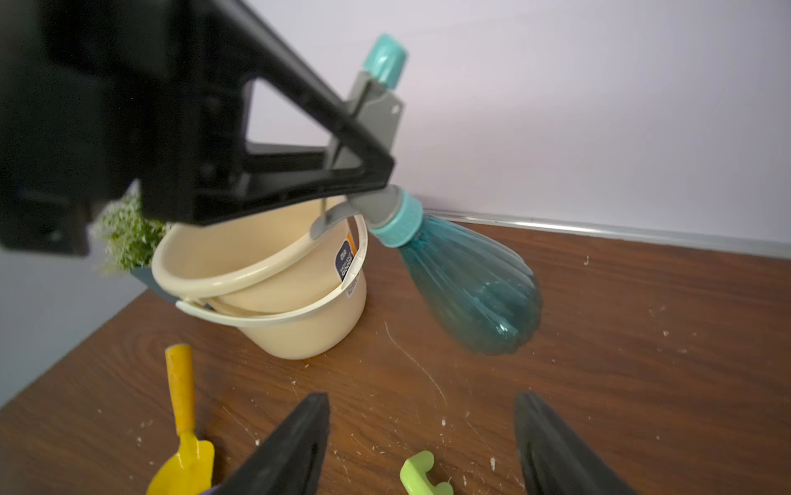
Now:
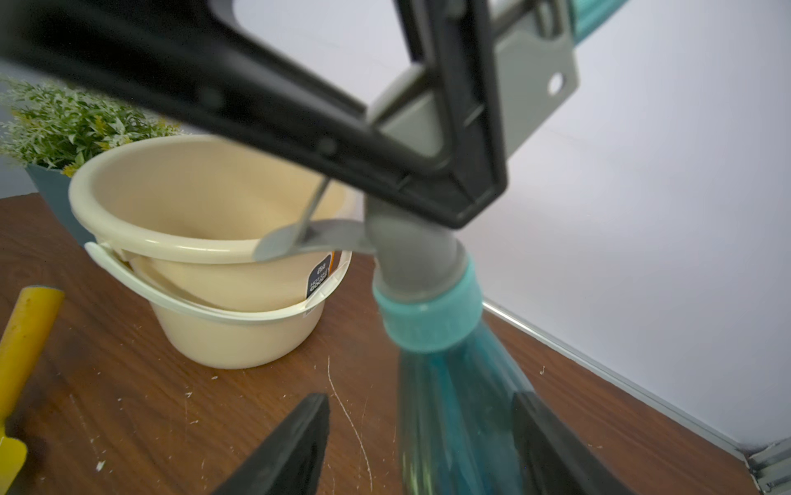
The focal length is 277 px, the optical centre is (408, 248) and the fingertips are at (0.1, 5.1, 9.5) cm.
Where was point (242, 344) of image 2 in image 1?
[313, 334]
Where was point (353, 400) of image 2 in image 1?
[414, 346]
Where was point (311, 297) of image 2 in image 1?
[345, 279]
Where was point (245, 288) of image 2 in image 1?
[291, 292]
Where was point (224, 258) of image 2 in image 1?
[268, 272]
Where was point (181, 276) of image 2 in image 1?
[247, 301]
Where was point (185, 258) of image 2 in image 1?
[243, 285]
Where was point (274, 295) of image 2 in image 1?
[316, 289]
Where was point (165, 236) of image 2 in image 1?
[224, 276]
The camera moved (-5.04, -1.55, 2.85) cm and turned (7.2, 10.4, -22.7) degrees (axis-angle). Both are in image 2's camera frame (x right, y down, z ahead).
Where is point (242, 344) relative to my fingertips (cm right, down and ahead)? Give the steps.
In image 1: (313, 334)
Lens distortion: small, but non-square pixels can throw off triangulation
Estimated depth ~ 26.9 cm
Right of the camera ~ -16.2 cm
Down from the camera ~ 8.7 cm
Offset = (right, down, depth) - fingertips = (-16.2, 8.7, 26.9) - (0.1, 5.1, 9.5) = (-16.3, 3.6, 17.4) cm
Between the fingers? no
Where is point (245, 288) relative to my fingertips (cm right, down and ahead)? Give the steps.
In image 1: (291, 292)
Lens distortion: small
Without the rotation = (291, 292) rotated by (-7.2, -10.4, 22.7) degrees = (208, 268)
Disparity in x = 208 - 245 = -37 px
Pixels from centre = 208 - 408 = -200 px
Depth = (focal length * move right - pixels from centre * move ahead) / disparity = (277 * (-5.04) - (-200) * 2.85) / (-37) = (-1396.08 - (-570)) / (-37) = -826.08 / (-37) = 22.3 cm
Right of the camera ~ -13.2 cm
Down from the camera ~ 3.1 cm
Offset = (right, down, depth) - fingertips = (-13.2, 3.1, 22.3) - (0.1, 5.1, 9.5) = (-13.3, -2.0, 12.8) cm
Between the fingers? no
